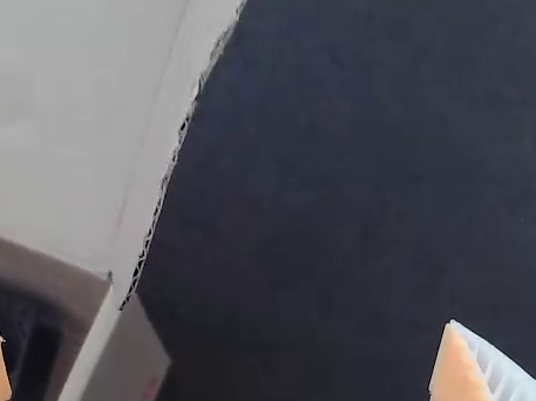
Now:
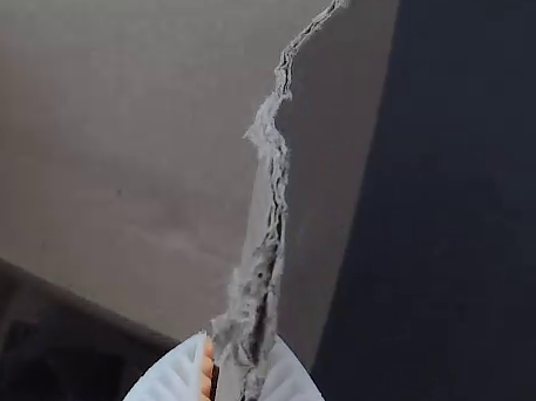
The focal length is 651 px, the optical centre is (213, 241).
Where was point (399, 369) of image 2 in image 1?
[227, 301]
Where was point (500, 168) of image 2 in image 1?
[327, 113]
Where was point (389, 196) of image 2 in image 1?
[214, 144]
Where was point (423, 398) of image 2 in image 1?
[255, 328]
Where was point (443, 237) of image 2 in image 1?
[269, 177]
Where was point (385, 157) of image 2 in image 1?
[211, 111]
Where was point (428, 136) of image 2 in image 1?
[254, 90]
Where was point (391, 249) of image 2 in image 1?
[215, 190]
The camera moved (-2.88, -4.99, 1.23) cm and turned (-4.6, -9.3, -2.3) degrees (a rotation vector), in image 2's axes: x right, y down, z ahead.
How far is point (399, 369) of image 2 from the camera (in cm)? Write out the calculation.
In image 1: (227, 301)
Lens distortion: too large to triangulate
Depth by eye ≈ 26.0 cm
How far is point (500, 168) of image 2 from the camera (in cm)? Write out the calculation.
In image 1: (327, 113)
Lens distortion: too large to triangulate
Depth by eye ≈ 28.3 cm
